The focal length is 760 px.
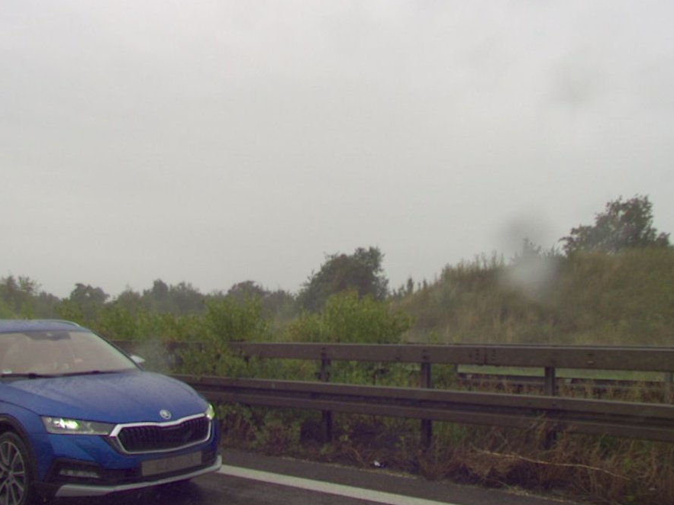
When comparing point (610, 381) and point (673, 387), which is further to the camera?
point (610, 381)

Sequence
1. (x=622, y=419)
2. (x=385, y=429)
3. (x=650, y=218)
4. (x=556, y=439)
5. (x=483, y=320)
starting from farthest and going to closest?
(x=650, y=218) > (x=483, y=320) > (x=385, y=429) > (x=556, y=439) > (x=622, y=419)

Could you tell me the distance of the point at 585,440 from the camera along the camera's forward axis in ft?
25.3

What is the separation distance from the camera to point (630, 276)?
35889mm

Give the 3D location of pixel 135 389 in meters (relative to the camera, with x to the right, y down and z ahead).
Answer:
(-1.71, 1.13, 6.30)

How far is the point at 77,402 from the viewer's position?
5.72 m

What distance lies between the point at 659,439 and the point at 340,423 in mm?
3627

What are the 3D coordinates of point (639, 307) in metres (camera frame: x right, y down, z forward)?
(12.63, 2.26, 32.65)

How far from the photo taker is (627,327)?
3129 cm

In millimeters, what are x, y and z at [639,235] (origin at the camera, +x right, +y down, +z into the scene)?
(28833, -1521, 75148)

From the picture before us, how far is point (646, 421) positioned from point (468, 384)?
7.97 ft

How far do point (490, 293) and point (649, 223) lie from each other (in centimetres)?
4140

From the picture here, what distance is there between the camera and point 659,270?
35928 millimetres

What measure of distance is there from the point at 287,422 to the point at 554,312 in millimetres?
28187

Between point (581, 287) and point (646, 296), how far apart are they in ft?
10.7

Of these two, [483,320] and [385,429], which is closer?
[385,429]

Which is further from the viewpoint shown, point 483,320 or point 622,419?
point 483,320

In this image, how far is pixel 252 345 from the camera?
9.22 metres

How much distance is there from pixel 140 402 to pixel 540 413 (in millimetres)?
3501

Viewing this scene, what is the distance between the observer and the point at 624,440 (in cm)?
677

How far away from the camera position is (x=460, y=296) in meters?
40.1

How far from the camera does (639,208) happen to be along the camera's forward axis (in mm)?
74030

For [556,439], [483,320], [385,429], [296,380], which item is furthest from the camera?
[483,320]
